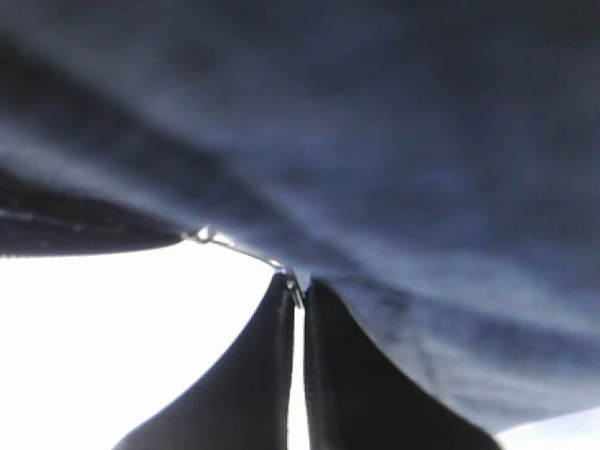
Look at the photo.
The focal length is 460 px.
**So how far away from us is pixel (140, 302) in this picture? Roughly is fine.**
The range from the camera to pixel (140, 302) is 20 centimetres.

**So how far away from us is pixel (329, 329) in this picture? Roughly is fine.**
The range from the camera to pixel (329, 329) is 9 centimetres.

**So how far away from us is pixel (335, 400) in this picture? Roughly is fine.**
The range from the camera to pixel (335, 400) is 7 centimetres.

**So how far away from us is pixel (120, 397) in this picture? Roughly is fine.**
The range from the camera to pixel (120, 397) is 20 centimetres.

